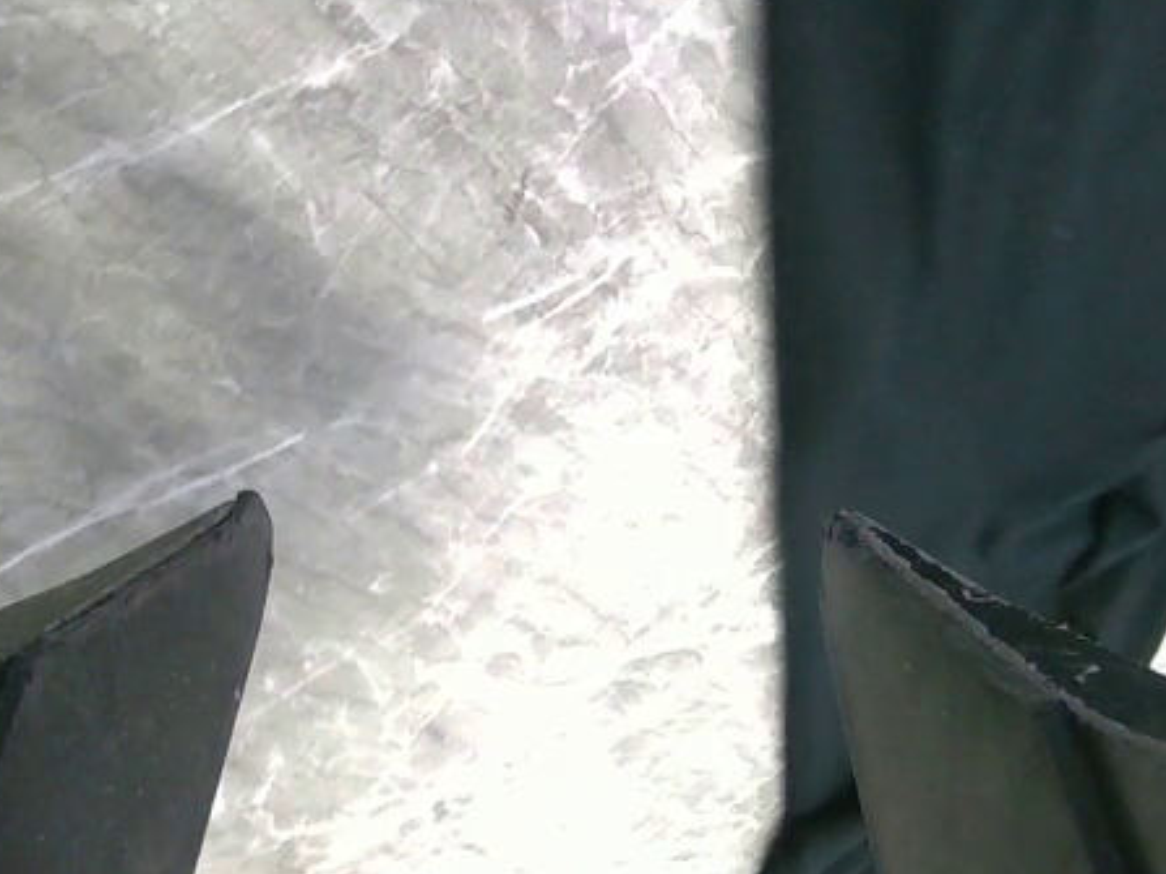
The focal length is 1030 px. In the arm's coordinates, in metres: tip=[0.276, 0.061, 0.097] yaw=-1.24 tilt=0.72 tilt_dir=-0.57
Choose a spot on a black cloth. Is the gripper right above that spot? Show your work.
Black cloth: at (1065, 3)
Where the gripper would land: (322, 335)
Error right in the picture ≈ 0.227 m
Error up in the picture ≈ 0.057 m
Picture right, in the arm's axes = (cos(yaw), sin(yaw)) = (cos(-1.24), sin(-1.24)) = (0.325, -0.946)
Picture up, in the arm's axes = (-sin(yaw), cos(yaw)) = (0.946, 0.325)
Move = error right · picture right + error up · picture up = 0.227 · (0.325, -0.946) + 0.057 · (0.946, 0.325) = (0.128, -0.196) m
New position = tip + move = (0.276, 0.061) + (0.128, -0.196) = (0.404, -0.135) m
Distance to move = √(0.128² + (-0.196)²) = 0.234 m
Lined up (within 0.02 m)? 0.234 ≥ 0.02, so no
